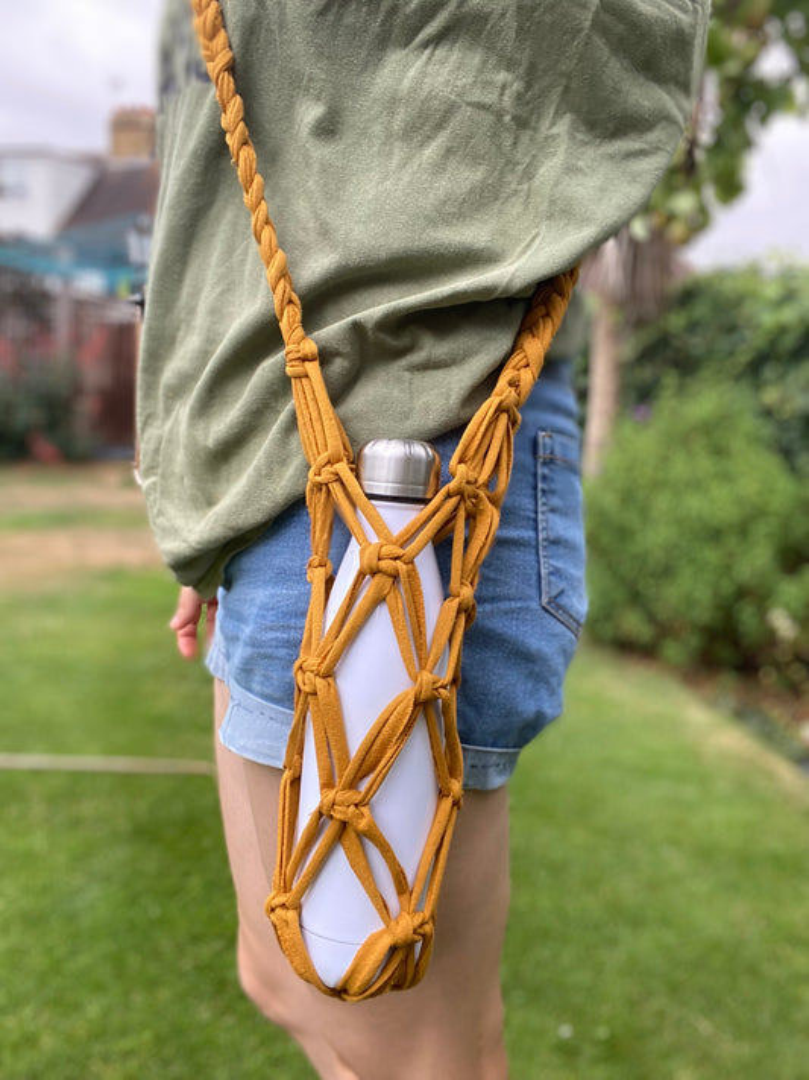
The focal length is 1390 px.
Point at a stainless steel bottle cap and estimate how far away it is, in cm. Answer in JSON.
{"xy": [398, 470], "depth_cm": 68.6}
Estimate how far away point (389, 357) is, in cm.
71.9
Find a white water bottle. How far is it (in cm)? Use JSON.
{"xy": [360, 708], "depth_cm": 68.2}
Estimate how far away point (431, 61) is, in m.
0.708
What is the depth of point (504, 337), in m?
0.727
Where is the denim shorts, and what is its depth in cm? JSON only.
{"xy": [494, 640], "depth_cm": 73.7}
